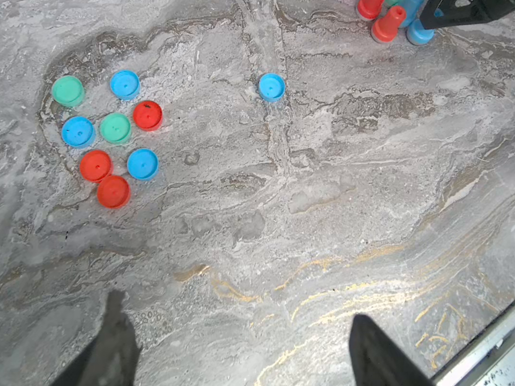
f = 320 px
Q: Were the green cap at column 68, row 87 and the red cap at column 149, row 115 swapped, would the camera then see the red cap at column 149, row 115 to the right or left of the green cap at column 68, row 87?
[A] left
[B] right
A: [A] left
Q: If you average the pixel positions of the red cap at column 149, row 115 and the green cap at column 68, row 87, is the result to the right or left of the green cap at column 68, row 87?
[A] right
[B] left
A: [A] right
